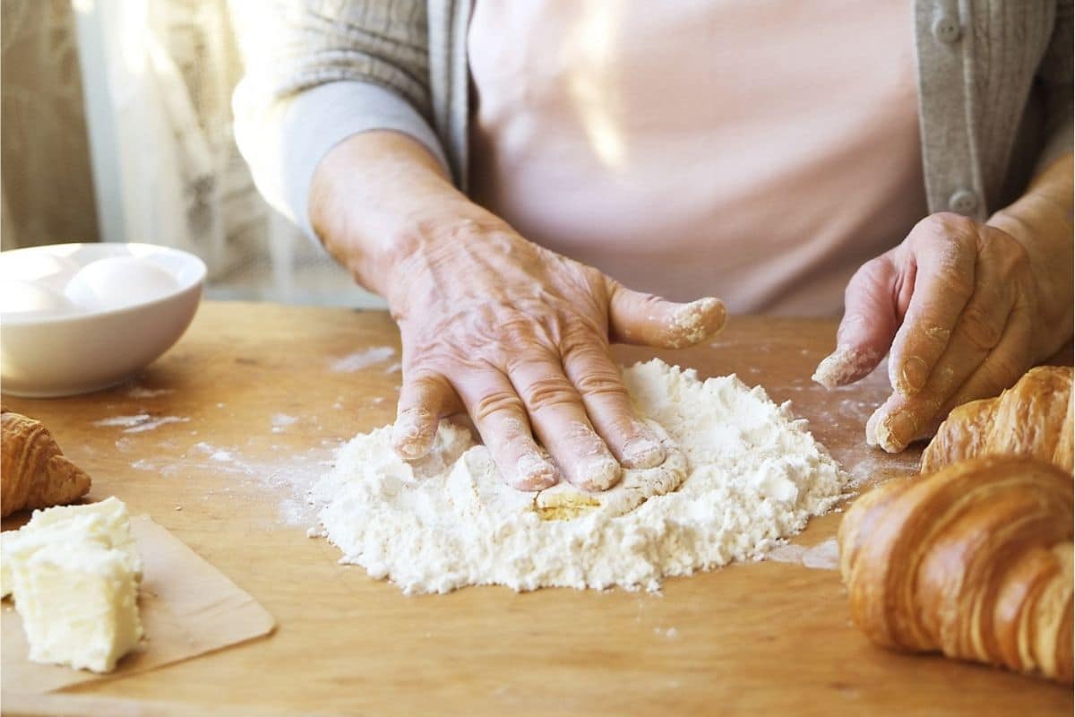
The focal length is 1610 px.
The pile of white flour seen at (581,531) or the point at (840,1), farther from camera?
The point at (840,1)
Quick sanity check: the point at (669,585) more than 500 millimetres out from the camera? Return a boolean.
True
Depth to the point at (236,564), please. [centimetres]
78.3 centimetres
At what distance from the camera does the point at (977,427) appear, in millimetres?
811 millimetres
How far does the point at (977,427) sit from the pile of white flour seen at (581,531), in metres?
0.209 metres
